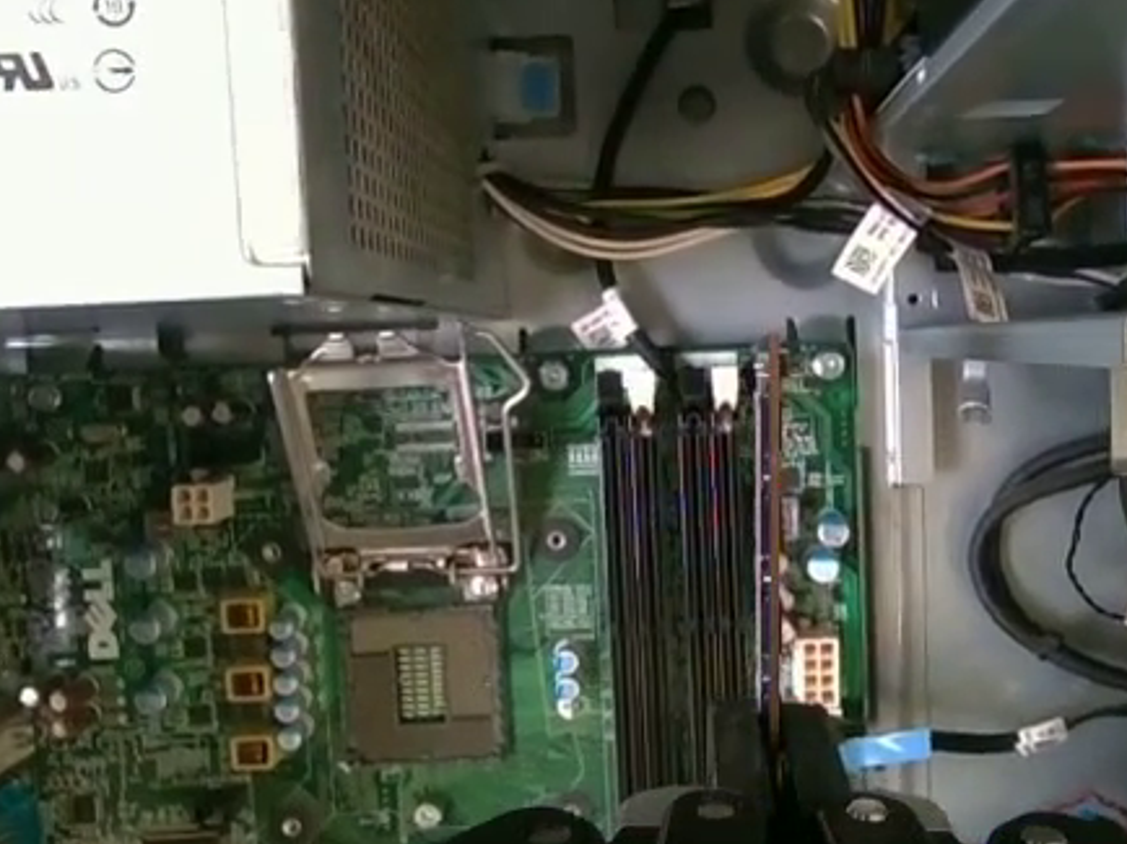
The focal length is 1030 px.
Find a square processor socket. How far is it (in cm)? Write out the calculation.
Position in the image: (424, 679)
Edge pixels: (350, 688), (503, 681)
Size in pixels = √((503 − 350)² + (688 − 681)²) = 153 px
Actual size ≈ 4.0 cm
Depth = focal length × actual size / size in pixels = 1030 × 4.0 / 153 = 26.9 cm
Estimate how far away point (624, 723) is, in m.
0.272
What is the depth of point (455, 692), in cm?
27.3
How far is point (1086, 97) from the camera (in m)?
0.202
